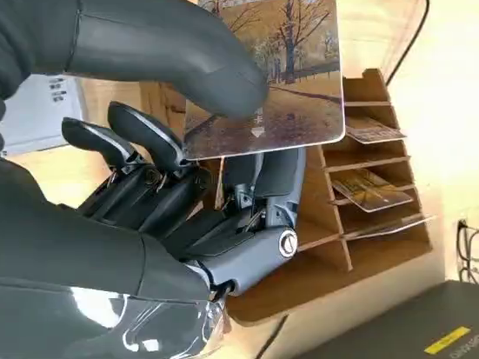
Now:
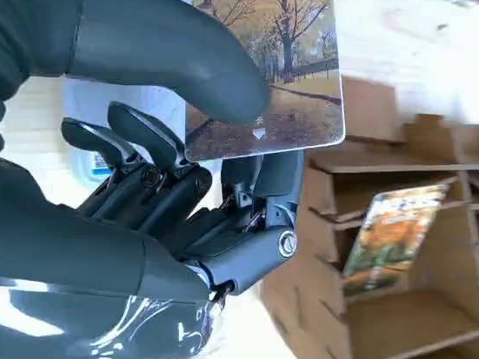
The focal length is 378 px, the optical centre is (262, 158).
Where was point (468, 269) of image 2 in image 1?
[322, 189]
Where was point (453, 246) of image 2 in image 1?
[309, 173]
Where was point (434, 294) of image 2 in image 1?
[301, 217]
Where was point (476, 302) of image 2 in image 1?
[330, 215]
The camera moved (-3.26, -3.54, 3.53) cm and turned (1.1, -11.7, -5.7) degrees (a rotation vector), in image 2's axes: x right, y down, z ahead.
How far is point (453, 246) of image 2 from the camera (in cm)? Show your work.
In image 1: (309, 173)
Lens distortion: small
With the camera's turn undone = (309, 173) rotated by (-1.1, 11.7, 5.7) degrees = (388, 190)
Disparity in x = 388 - 453 = -65 px
Pixels from centre = 388 - 262 = 126 px
Depth = (focal length × move right - pixels from centre × move ahead) / disparity = (378 × (-3.26) - 126 × 3.53) / (-65) = (-1232.28 - 444.78) / (-65) = -1677.06 / (-65) = 25.8 cm
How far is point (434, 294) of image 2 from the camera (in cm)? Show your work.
In image 1: (301, 217)
Lens distortion: small
With the camera's turn undone = (301, 217) rotated by (-1.1, 11.7, 5.7) degrees = (375, 235)
Disparity in x = 375 - 434 = -59 px
Pixels from centre = 375 - 262 = 113 px
Depth = (focal length × move right - pixels from centre × move ahead) / disparity = (378 × (-3.26) - 113 × 3.53) / (-59) = (-1232.28 - 398.89) / (-59) = -1631.17 / (-59) = 27.6 cm
